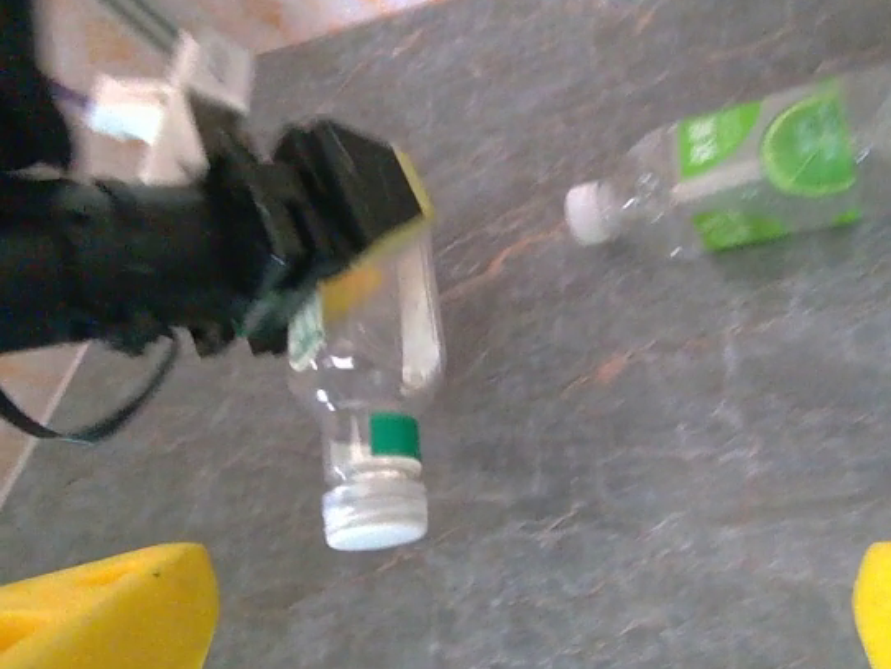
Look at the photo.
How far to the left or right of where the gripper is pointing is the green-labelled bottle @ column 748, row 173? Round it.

It's 0.10 meters right.

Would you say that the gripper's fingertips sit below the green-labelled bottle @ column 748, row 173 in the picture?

Yes.

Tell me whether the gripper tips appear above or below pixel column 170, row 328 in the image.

The gripper tips appear below pixel column 170, row 328 in the image.

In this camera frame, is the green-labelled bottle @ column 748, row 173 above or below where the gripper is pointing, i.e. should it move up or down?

Head up to aim at the green-labelled bottle @ column 748, row 173.

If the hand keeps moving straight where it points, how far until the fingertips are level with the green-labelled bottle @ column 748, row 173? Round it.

0.22 meters from the fingertips.

